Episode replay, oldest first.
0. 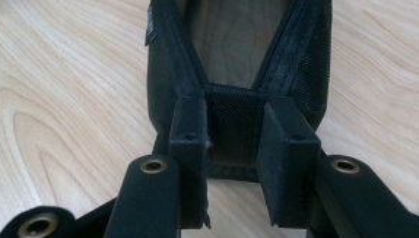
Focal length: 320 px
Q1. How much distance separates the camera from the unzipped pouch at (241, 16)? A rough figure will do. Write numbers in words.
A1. twenty-three centimetres

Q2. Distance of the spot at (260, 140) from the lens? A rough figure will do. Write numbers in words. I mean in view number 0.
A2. ten centimetres

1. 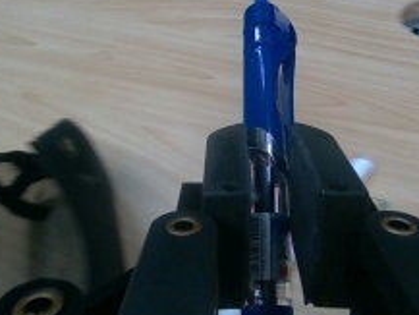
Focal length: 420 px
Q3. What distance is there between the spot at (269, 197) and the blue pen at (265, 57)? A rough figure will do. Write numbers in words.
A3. four centimetres

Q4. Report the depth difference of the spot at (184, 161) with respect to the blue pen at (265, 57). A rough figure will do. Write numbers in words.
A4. fifteen centimetres

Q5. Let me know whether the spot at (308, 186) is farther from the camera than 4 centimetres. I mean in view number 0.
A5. yep

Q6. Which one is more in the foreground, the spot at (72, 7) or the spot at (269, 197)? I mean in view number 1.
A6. the spot at (269, 197)

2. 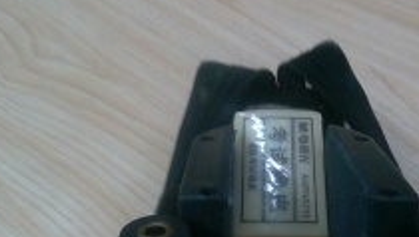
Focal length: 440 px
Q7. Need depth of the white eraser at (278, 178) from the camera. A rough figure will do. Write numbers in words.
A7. eleven centimetres

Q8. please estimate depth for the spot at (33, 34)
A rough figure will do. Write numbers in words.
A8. thirty-one centimetres

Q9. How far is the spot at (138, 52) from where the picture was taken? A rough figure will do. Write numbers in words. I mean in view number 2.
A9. twenty-eight centimetres

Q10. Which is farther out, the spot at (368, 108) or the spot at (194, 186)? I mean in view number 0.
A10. the spot at (368, 108)

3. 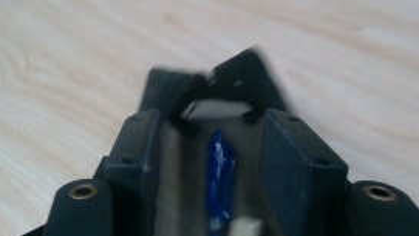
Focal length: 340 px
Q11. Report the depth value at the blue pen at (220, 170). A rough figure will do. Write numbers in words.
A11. twenty-one centimetres

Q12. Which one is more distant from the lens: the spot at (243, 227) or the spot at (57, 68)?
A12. the spot at (57, 68)

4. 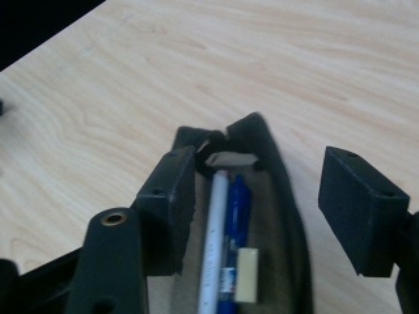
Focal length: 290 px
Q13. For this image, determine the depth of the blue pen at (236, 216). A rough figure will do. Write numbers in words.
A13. twenty-one centimetres

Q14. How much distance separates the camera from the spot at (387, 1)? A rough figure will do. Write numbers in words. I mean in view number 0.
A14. twenty-three centimetres

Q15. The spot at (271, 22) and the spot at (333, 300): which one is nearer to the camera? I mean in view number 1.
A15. the spot at (333, 300)

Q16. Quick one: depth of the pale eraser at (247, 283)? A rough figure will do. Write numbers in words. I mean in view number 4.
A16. eighteen centimetres

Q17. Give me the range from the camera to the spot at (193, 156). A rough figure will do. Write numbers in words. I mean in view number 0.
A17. eight centimetres

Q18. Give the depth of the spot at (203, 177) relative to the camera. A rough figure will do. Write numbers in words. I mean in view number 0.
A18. eight centimetres

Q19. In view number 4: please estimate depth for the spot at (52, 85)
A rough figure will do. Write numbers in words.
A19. thirty-seven centimetres

